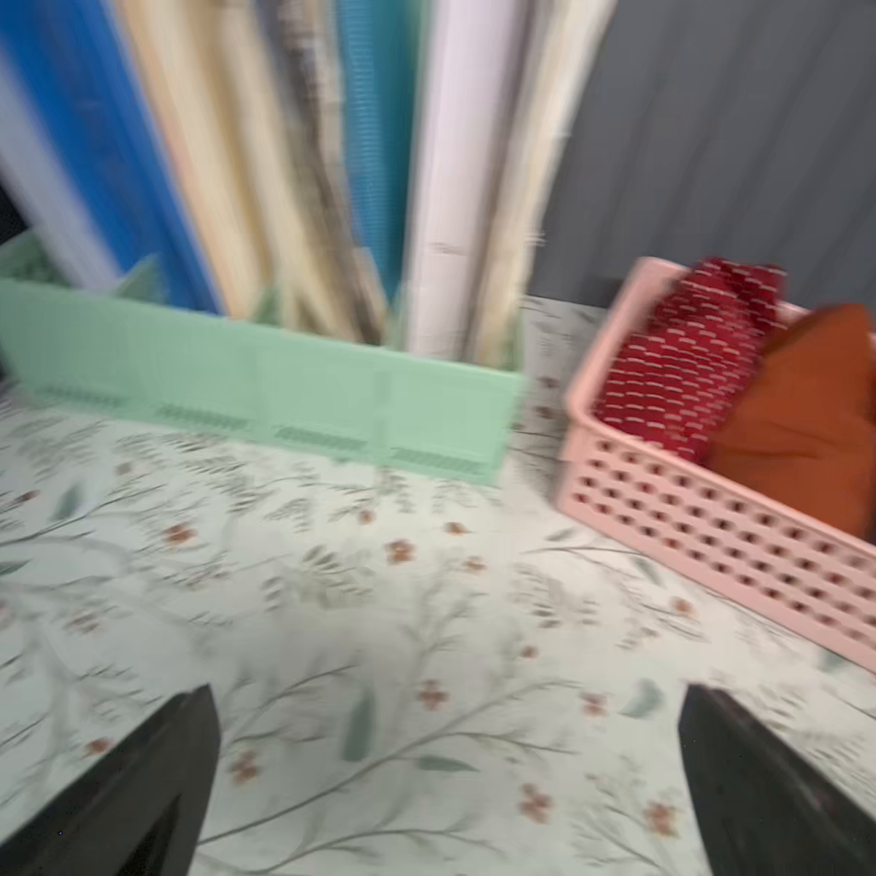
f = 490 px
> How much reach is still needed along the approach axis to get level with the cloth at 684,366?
10 inches
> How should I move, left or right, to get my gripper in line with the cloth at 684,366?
right
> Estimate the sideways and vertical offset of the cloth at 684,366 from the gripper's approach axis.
right: 7 inches, down: 1 inch
